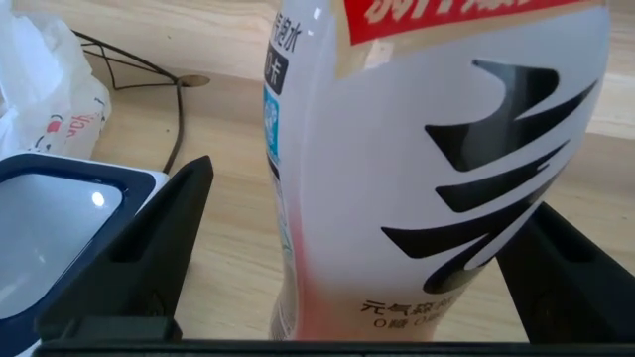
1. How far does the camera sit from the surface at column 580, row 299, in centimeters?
Approx. 6.8 cm.
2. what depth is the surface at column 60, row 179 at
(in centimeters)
Approx. 15.6 cm.
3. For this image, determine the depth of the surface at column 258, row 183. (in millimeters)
Approx. 272 mm.
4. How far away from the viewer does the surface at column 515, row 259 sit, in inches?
Approx. 3.6 in.
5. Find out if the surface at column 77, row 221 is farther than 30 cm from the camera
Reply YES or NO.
NO.
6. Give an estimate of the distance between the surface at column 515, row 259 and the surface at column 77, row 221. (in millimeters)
Approx. 166 mm.
